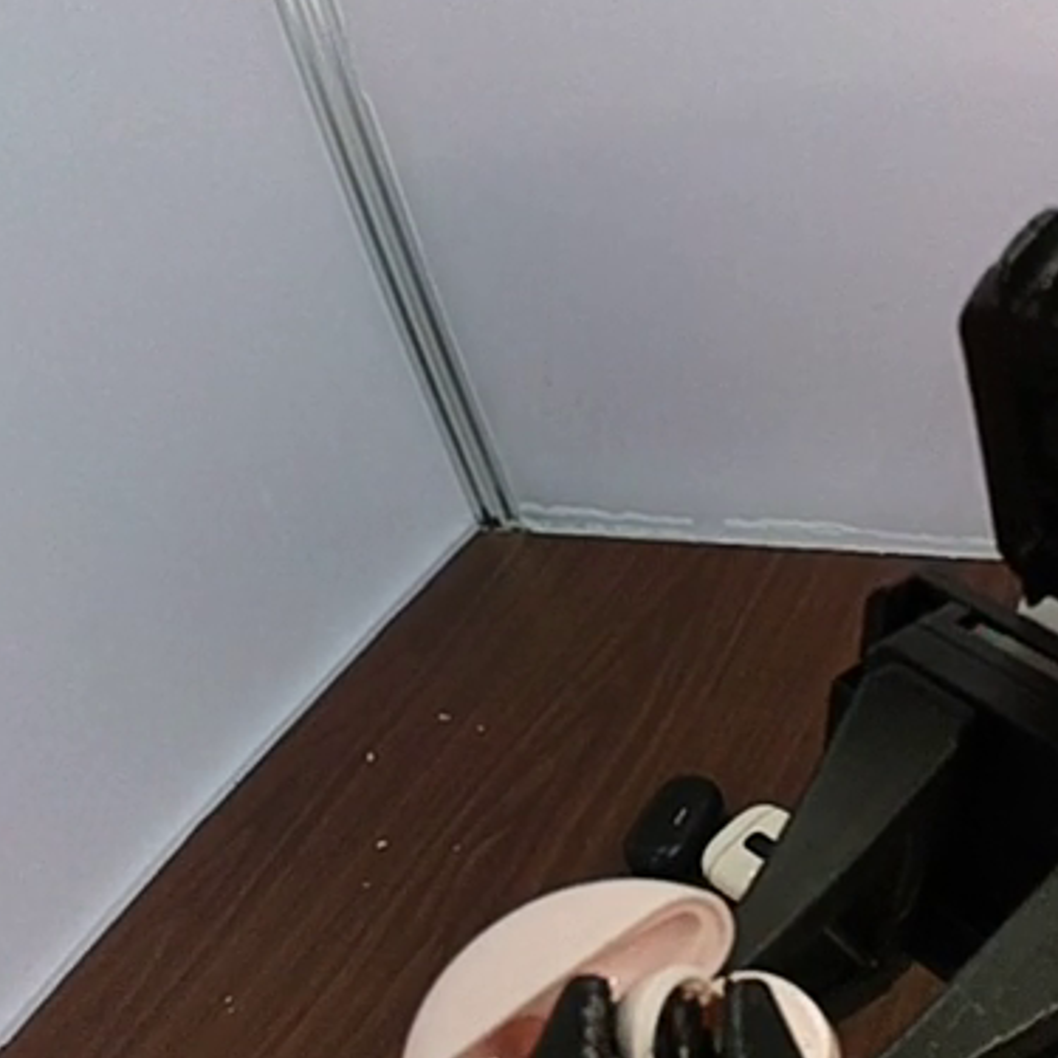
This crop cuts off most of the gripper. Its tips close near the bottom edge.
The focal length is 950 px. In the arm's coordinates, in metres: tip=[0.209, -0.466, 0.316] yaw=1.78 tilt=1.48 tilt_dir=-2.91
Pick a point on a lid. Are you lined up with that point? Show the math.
Lid: pixel (616, 929)
Going straight down, the gripper lands at: (666, 1019)
Gap right in the picture ~ -0.006 m
Gap up in the picture ~ 0.011 m
Picture right, in the arm's axes = (cos(yaw), sin(yaw)) = (cos(1.78), sin(1.78)) = (-0.208, 0.978)
Picture up, in the arm's axes = (-sin(yaw), cos(yaw)) = (-0.978, -0.208)
Move = gap right * picture right + gap up * picture up = -0.006 * (-0.208, 0.978) + 0.011 * (-0.978, -0.208) = (-0.010, -0.008) m
Goal = tip + move = (0.209, -0.466) + (-0.010, -0.008) = (0.199, -0.474) m
Distance to move = sqrt((-0.010)**2 + (-0.008)**2) = 0.013 m
Lined up (within 0.02 m)? 0.013 < 0.02, so yes
